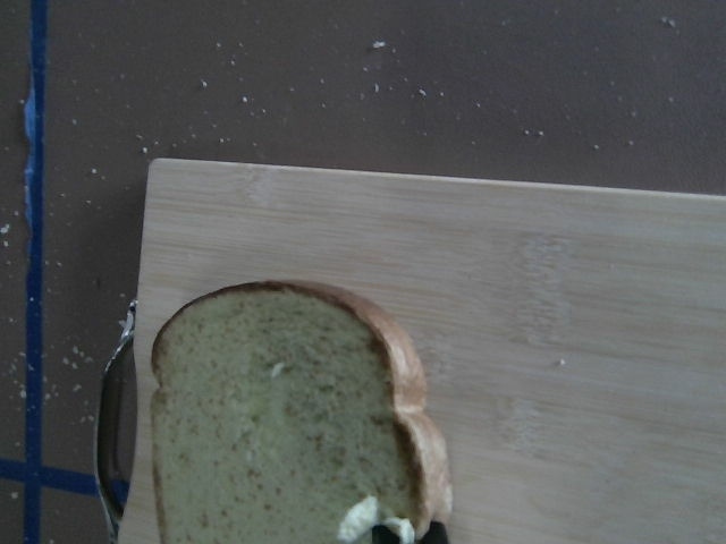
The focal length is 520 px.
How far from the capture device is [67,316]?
10.09 inches

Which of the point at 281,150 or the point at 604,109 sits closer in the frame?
the point at 604,109

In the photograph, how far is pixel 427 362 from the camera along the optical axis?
0.193 metres

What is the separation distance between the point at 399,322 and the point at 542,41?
0.118 metres

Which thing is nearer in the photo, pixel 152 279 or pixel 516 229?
pixel 516 229

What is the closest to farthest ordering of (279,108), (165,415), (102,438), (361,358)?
(361,358) < (165,415) < (279,108) < (102,438)

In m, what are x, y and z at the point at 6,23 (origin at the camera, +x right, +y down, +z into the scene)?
(-0.180, -0.124, 0.261)

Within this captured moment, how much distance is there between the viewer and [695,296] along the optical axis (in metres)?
0.171

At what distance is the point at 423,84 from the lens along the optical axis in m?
0.207

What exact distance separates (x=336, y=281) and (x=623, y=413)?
11.1 cm

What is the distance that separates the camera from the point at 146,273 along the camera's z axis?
0.229 m

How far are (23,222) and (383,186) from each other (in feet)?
0.619

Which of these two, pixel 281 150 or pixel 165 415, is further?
pixel 281 150

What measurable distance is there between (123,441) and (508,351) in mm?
181

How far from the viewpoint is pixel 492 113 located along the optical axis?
7.90 inches

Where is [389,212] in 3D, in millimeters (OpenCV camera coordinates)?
(10, -22, 199)

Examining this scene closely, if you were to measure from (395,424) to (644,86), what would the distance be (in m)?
0.147

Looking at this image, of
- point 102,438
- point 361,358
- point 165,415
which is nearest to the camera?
point 361,358

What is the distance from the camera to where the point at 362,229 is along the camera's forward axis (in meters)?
0.201

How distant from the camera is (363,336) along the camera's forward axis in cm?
15.1

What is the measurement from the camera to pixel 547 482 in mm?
183

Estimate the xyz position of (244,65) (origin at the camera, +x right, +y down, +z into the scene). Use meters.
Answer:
(-0.052, -0.089, 0.227)
